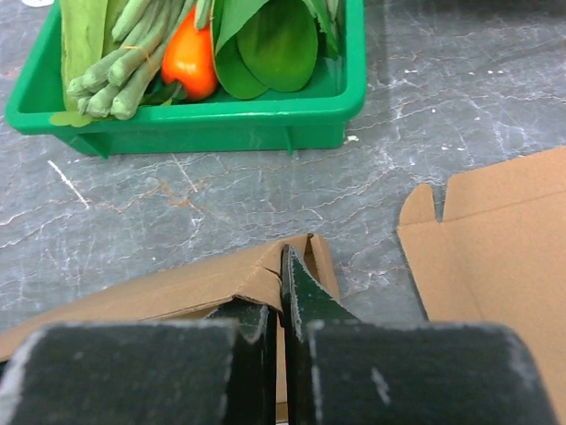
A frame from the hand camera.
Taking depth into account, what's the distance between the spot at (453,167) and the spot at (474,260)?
66 mm.

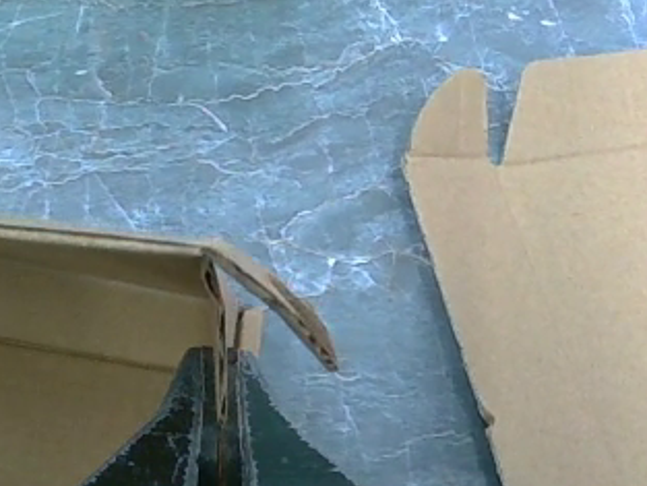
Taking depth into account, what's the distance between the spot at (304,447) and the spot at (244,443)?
7 mm.

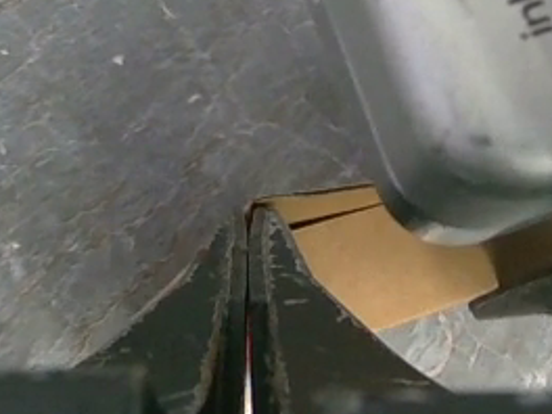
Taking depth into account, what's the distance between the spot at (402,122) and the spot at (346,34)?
11 mm.

